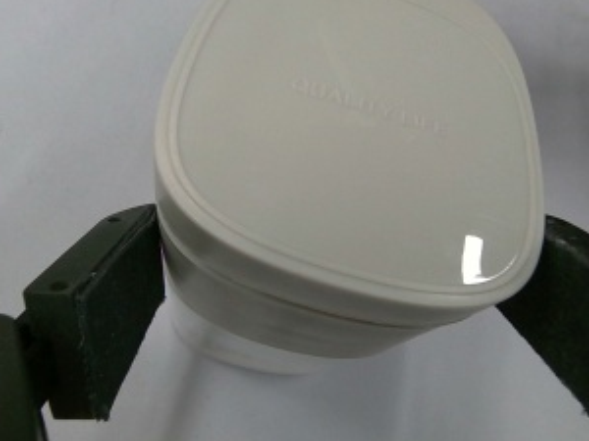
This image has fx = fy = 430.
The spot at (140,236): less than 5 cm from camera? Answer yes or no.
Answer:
no
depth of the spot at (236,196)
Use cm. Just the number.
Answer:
6.7
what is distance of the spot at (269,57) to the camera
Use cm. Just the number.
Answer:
8.1
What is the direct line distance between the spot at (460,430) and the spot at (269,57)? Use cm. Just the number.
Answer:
16.8
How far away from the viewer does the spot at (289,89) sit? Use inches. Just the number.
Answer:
3.1
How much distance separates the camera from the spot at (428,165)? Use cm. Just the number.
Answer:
7.9
